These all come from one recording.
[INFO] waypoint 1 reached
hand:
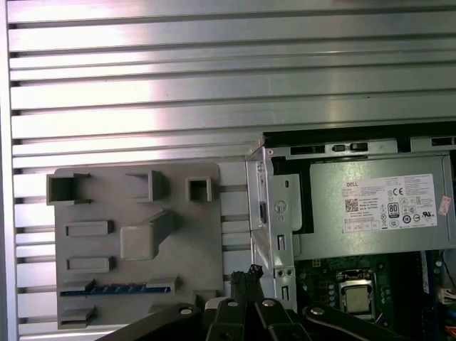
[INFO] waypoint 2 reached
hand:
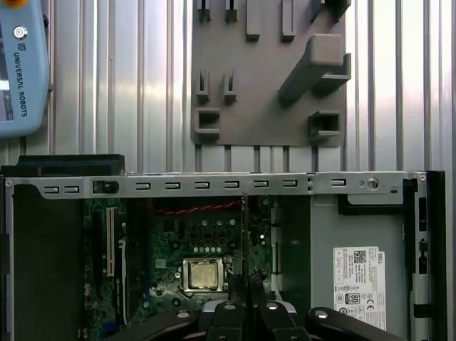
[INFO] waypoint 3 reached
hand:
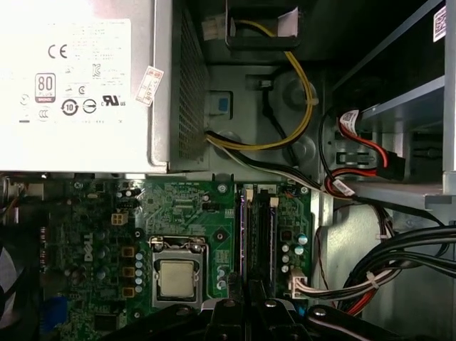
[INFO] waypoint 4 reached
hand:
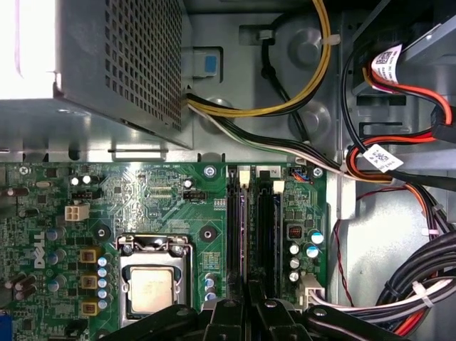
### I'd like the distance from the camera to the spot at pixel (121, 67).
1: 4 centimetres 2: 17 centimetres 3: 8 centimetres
3: 8 centimetres

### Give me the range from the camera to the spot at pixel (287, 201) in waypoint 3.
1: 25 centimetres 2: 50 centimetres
1: 25 centimetres

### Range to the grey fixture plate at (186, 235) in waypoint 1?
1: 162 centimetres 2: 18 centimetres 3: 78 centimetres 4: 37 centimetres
4: 37 centimetres

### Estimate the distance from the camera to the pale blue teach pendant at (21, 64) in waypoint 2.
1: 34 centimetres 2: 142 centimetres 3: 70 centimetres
1: 34 centimetres

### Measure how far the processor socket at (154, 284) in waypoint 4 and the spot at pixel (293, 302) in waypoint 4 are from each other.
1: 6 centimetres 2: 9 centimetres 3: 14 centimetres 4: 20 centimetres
2: 9 centimetres

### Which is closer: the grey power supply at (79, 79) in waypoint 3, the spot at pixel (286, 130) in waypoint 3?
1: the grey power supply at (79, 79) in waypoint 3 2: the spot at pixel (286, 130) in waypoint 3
1: the grey power supply at (79, 79) in waypoint 3

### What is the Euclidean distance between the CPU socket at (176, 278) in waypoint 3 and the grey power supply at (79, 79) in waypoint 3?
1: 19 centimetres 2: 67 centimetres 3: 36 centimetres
1: 19 centimetres

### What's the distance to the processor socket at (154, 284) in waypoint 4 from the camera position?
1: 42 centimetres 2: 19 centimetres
2: 19 centimetres

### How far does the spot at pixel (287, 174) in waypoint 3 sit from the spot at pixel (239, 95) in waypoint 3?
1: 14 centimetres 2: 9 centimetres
2: 9 centimetres

